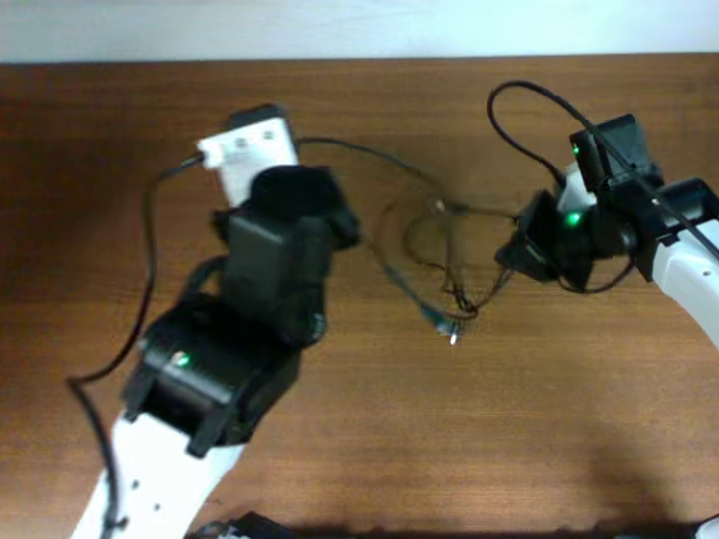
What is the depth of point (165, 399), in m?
0.398
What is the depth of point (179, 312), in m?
0.419
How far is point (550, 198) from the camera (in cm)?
71.0
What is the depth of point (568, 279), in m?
0.710
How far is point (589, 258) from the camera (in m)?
0.674
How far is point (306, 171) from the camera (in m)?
0.438
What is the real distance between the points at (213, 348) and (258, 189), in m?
0.098
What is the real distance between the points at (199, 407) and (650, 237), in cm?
35.6
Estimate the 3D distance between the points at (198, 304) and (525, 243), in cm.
34.5
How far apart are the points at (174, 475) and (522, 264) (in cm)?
42.8
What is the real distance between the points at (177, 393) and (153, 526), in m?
0.075
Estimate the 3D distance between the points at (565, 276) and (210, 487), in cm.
41.4
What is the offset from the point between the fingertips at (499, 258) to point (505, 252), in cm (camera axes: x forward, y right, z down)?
-1.2, 0.6, -0.7
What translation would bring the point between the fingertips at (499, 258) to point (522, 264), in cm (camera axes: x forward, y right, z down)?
-6.3, 1.9, 0.7
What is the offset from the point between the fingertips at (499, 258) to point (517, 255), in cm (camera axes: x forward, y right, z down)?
-6.6, 1.4, -0.2
